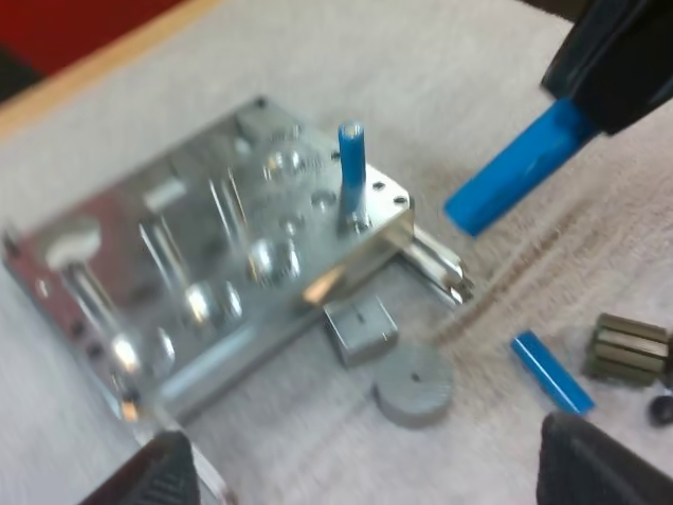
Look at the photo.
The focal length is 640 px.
Input: Is the surface at (380,299) less than 20 centimetres away from where the picture was taken?
Output: No
Input: Compared with the surface at (206,108), is the surface at (579,104) closer to the camera?
Output: Yes
Input: Could you estimate how far the surface at (451,51) is from the camera? I need it in centimeters.
Output: About 65.5 centimetres
Input: Find the distance between the surface at (105,183) and the camera. I need it in centimeters.
Output: About 58.1 centimetres
Input: Give me the range from the camera to the surface at (419,486). I need it in centimeters.
Output: About 39.3 centimetres
Input: How far from the surface at (380,299) is the surface at (206,108)? I need it in centimeters.
Output: About 28.2 centimetres
Input: Depth to the surface at (398,456), please. I need it in centimeters.
Output: About 40.5 centimetres
